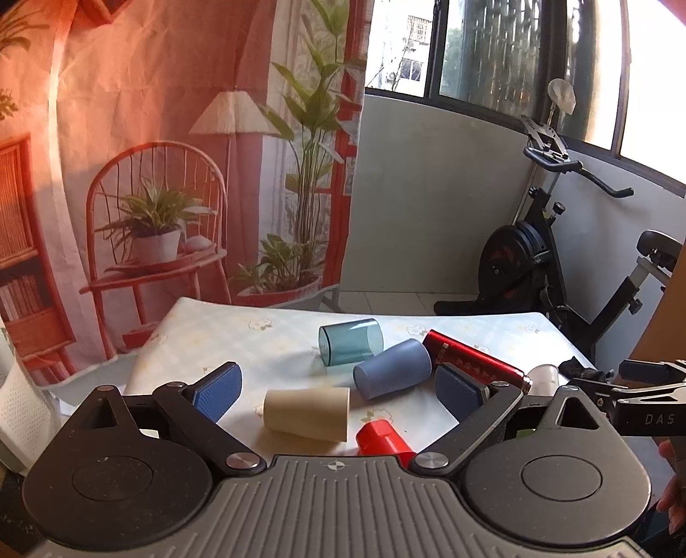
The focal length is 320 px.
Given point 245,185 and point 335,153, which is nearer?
point 245,185

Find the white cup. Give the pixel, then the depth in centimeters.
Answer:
(543, 378), 45.0 centimeters

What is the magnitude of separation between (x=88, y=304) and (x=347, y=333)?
2.416 feet

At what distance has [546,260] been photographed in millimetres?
1135

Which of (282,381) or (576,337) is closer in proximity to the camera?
(282,381)

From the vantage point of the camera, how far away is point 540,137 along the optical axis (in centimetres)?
105.8

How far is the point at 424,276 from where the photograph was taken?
1.736m

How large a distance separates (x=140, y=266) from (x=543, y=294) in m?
1.263

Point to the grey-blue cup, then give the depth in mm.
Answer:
[392, 368], 454 mm

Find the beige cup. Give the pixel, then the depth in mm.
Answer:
(307,413), 366 mm

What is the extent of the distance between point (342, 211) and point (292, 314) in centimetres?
65.9

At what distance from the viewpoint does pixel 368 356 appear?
511 millimetres

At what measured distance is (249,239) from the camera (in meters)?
1.002

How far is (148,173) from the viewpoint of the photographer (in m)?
0.681

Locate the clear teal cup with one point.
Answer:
(350, 341)

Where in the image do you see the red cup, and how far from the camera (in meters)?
(383, 438), 0.347 meters

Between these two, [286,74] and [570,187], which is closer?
[286,74]

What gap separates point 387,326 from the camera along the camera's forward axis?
2.106 feet

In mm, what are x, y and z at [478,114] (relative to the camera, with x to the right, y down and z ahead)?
(717, -897, 1349)

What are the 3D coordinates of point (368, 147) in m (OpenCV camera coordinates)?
(0.138, -0.647, 1.360)

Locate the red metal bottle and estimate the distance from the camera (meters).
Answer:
[474, 363], 0.479 meters

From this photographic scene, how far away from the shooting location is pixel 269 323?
609mm

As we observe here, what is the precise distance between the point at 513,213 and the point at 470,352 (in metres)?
1.445
